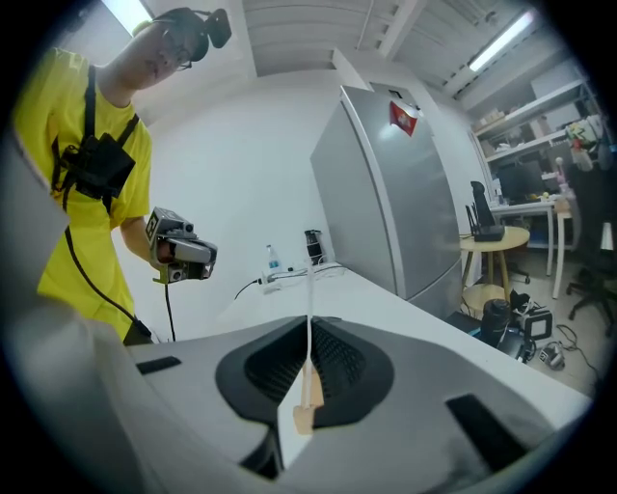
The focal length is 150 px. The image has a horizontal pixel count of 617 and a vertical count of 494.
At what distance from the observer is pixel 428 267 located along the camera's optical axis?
1.541 ft

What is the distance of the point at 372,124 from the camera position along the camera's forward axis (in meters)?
0.41

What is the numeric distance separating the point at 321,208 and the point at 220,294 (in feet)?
3.32

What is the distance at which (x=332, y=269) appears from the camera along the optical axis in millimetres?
728

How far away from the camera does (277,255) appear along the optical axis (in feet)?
3.39

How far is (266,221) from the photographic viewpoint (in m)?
1.02

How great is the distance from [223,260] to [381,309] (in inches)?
41.41

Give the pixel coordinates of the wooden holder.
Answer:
[304,417]

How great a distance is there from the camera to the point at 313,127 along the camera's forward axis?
1026 mm

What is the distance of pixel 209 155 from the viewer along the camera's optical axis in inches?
37.41

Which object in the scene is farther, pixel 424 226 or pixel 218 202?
pixel 218 202

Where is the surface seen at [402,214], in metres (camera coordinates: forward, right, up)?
(0.431, 0.310, 0.096)

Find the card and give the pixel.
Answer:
(310,289)

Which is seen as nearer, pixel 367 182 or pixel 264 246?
pixel 367 182

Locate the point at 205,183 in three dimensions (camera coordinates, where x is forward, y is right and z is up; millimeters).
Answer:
(958, -808, 470)

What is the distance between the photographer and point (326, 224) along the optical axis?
1062mm

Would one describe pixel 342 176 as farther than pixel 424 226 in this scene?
Yes

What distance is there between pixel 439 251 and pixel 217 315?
1.46 meters

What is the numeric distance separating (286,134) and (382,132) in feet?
2.87
